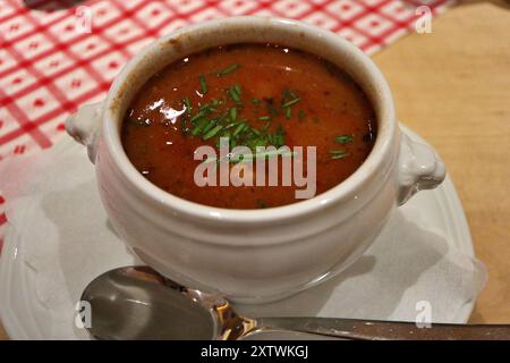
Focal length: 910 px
farther from lens, the point at <248, 33> or the white ceramic soup crock near <266, 231>: the point at <248, 33>
farther from lens, the bowl rim near <254, 213> or the point at <321, 114>: the point at <321, 114>
range to the soup bowl handle near <417, 169>: 366 mm
measured depth of the point at <290, 161>: 361 mm
the point at <167, 312> z-depth: 384 mm
real distance the soup bowl handle near <417, 169> to the bowl rim near <254, 213>: 79 mm
Euclidean the white ceramic soup crock near <266, 231>–the point at <248, 33>: 112 mm
